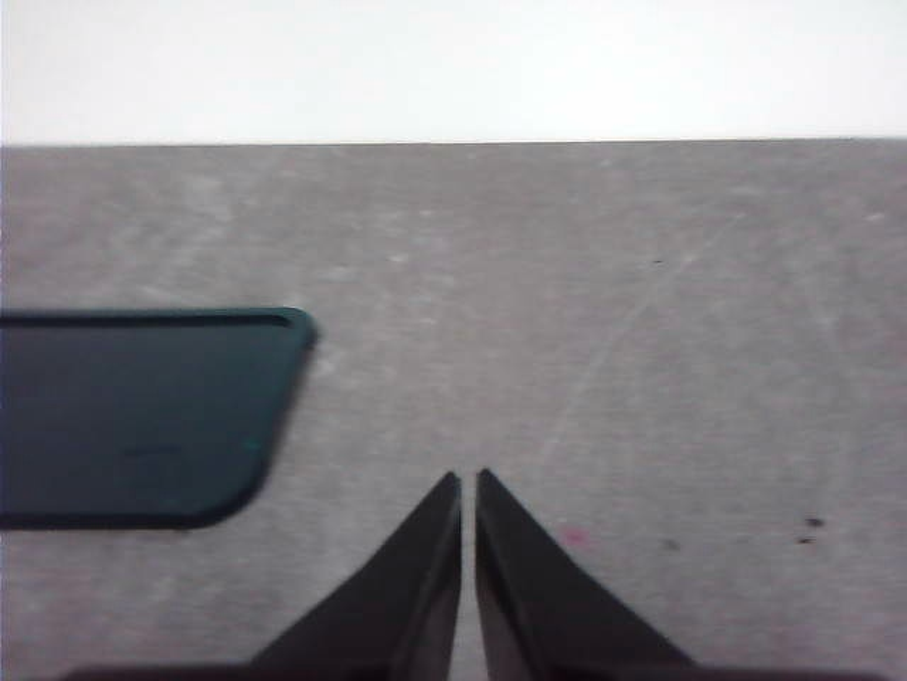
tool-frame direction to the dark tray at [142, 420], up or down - down
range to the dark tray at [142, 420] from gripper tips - 24.7 cm
